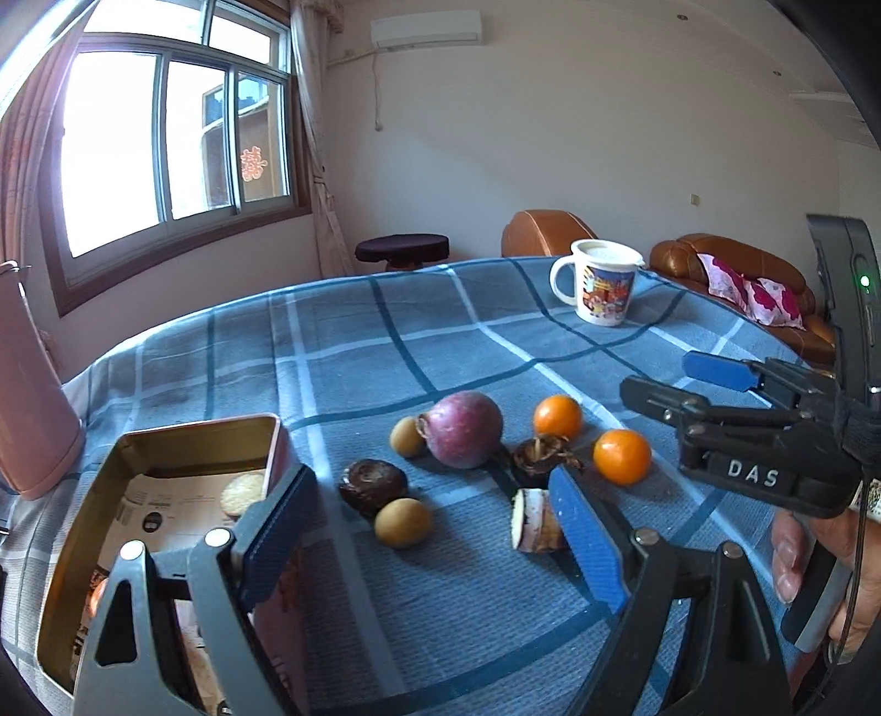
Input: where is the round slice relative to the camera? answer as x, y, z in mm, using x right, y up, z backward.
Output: (-103, -63, -157)
